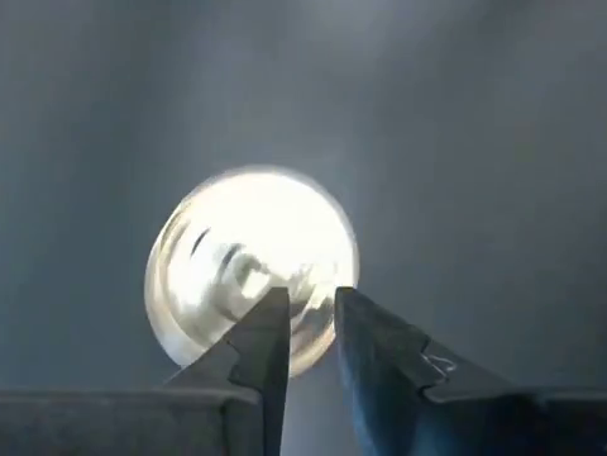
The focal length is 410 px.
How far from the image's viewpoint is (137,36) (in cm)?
21.3

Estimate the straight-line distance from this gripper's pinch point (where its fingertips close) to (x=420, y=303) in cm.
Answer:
12.9

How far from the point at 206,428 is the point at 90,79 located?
22.4 cm

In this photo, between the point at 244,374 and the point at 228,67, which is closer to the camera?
the point at 244,374

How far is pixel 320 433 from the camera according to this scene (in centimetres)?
20.9

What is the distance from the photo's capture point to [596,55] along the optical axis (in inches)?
9.83

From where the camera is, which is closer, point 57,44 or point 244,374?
point 244,374

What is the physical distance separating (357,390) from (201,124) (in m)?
0.169

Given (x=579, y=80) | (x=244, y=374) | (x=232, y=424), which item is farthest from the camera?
(x=579, y=80)

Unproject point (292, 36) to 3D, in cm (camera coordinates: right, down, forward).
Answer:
(-0.6, -10.5, 22.5)

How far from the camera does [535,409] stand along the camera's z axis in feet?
0.120

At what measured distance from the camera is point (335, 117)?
224mm

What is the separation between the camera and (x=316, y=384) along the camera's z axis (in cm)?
21.0

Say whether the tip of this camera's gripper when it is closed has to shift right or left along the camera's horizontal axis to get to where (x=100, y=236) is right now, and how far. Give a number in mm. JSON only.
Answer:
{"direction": "left", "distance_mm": 106}

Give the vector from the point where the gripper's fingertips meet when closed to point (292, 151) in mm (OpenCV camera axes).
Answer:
(-9, -61, 110)

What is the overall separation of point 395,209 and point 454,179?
0.125 ft

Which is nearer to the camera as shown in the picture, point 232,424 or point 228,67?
point 232,424

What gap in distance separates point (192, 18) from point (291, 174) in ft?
0.329

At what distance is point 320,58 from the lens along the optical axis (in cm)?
22.6

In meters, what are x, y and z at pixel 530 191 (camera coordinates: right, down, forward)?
(0.126, -0.020, 0.236)

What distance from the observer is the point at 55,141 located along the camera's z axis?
0.202 metres

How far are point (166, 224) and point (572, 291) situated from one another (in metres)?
0.223

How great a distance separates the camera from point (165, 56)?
0.703 ft

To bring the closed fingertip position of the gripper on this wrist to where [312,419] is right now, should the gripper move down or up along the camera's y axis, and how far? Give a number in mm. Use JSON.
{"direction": "down", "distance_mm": 78}

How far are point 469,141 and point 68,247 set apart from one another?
22.2 centimetres

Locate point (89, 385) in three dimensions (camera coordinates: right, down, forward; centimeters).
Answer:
(-10.7, 7.8, 19.5)

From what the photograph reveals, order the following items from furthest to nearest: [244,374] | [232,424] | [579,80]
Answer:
1. [579,80]
2. [244,374]
3. [232,424]
